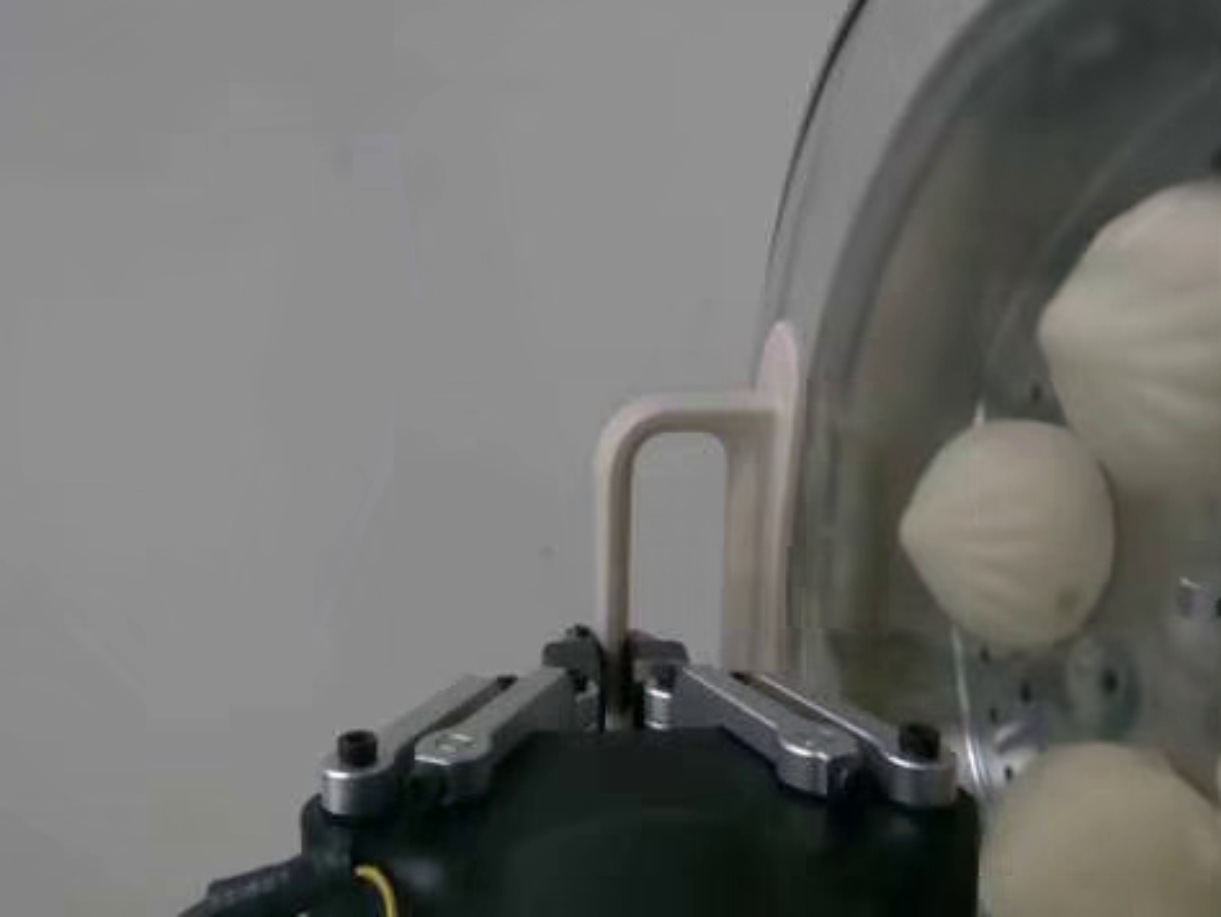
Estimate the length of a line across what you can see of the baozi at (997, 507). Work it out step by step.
Actual size: about 6.9 cm
Endpoints: (950, 444), (1083, 622)
Apparent size = sqrt((1083 - 950)^2 + (622 - 444)^2) = 222 px
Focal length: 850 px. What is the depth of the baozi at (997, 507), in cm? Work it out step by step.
Depth = focal length * actual size / apparent size = 850 * 6.9 / 222 = 26.4 cm
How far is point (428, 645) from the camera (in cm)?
52.8
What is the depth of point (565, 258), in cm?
50.0
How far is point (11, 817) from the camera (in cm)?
53.7
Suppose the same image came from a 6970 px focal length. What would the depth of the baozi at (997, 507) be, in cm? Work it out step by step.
Depth = focal length * actual size / apparent size = 6970 * 6.9 / 222 = 216.6 cm
